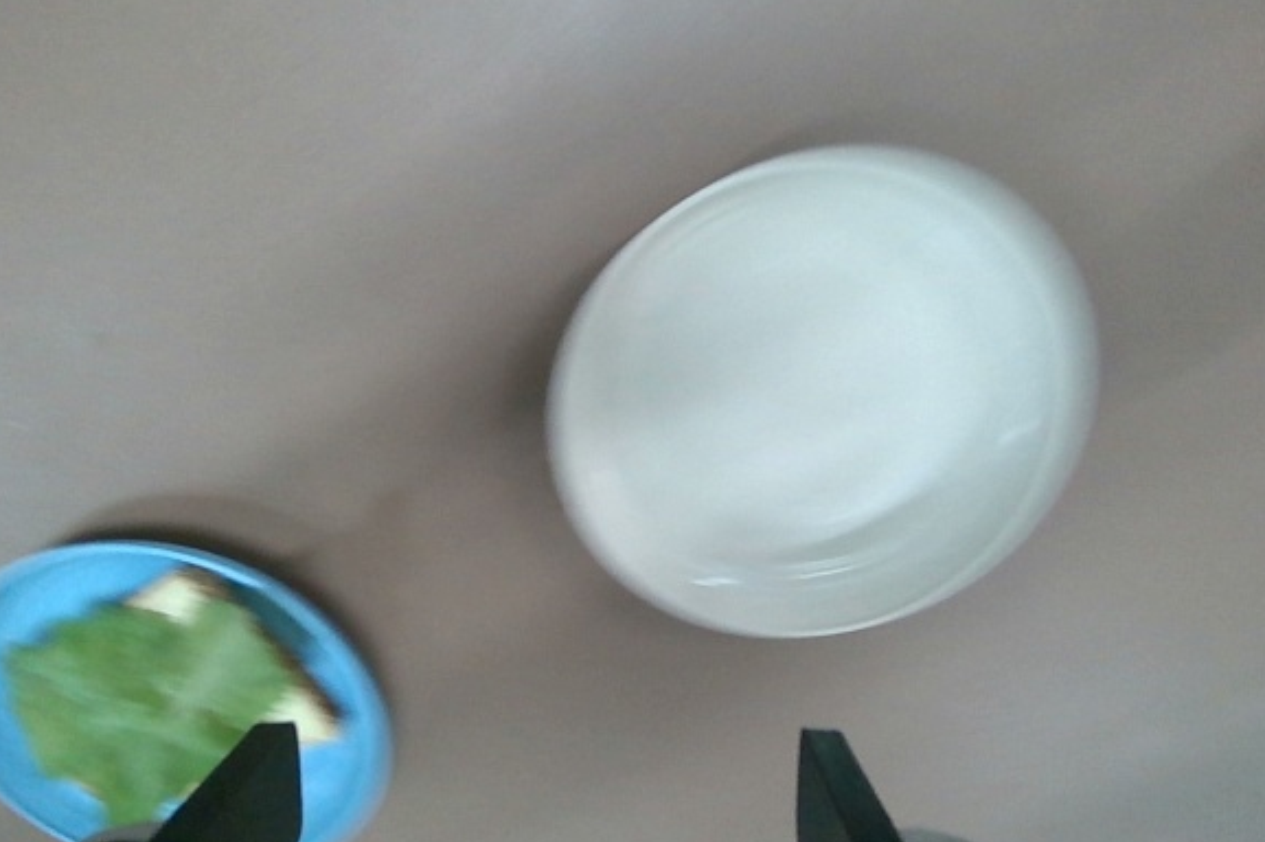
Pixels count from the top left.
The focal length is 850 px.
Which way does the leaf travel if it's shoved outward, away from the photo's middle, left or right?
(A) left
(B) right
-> (A) left
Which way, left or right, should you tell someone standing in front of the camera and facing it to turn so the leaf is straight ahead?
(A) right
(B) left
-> (A) right
